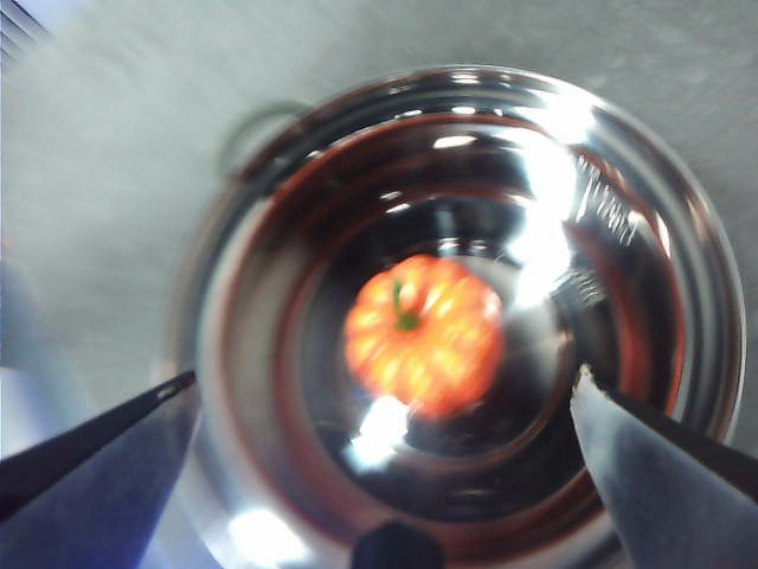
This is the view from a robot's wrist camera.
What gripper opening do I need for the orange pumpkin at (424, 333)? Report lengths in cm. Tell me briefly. To fit around the orange pumpkin at (424, 333), the fingers should spread 7.6 centimetres.
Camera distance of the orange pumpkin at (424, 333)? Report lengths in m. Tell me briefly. The depth of the orange pumpkin at (424, 333) is 0.249 metres.
